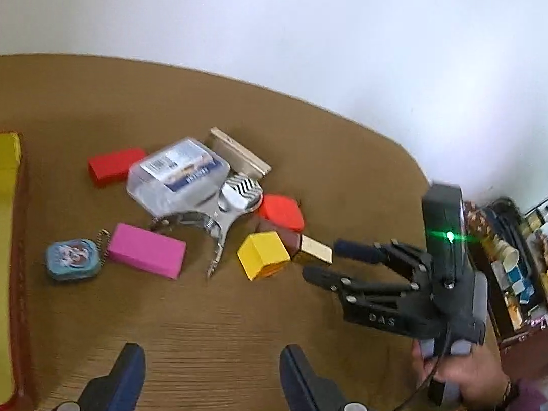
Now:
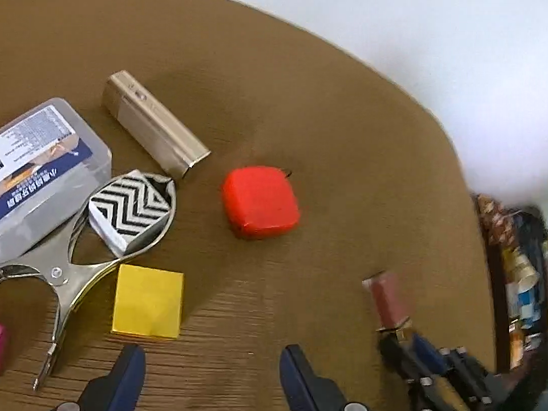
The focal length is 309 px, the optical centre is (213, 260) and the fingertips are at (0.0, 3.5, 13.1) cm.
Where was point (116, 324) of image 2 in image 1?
[241, 258]
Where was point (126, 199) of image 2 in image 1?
[242, 183]
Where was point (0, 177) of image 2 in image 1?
[178, 169]
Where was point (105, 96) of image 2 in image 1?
[207, 139]
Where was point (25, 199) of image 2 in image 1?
[194, 179]
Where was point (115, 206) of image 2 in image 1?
[238, 186]
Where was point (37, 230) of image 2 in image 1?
[202, 195]
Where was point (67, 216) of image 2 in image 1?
[214, 191]
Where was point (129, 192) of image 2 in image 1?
[241, 181]
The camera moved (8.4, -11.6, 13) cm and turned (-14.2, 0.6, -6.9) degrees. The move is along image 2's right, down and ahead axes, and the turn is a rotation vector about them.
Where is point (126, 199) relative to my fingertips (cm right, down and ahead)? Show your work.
In image 1: (242, 183)
Lens distortion: small
With the camera's turn undone = (242, 183) rotated by (14.2, -0.6, 6.9) degrees = (256, 99)
Parallax in x = 256 - 126 = 130 px
Pixels from centre = 256 - 213 = 43 px
Depth = (focal length · move right - pixels from centre · move ahead) / parallax = (309 · 8.4 - 43 · 13) / 130 = (2595.6 - 559) / 130 = 2036.6 / 130 = 15.7 cm
Right of the camera ≈ -4.6 cm
Down from the camera ≈ -3.2 cm
Offset = (right, down, depth) - fingertips = (-4.6, -3.2, 15.7) - (0.0, 3.5, 13.1) = (-4.6, -6.7, 2.6) cm
If I closed now, would that point be between the fingertips? no
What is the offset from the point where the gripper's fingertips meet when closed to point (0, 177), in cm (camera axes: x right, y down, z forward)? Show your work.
In image 1: (178, 169)
Lens distortion: too large to triangulate
Depth ≈ 12.3 cm
Right of the camera ≈ -10.6 cm
Down from the camera ≈ -4.1 cm
Offset = (right, down, depth) - fingertips = (-10.6, -4.1, 12.3) - (0.0, 3.5, 13.1) = (-10.6, -7.6, -0.8) cm
If I closed now, would that point be between the fingertips? no
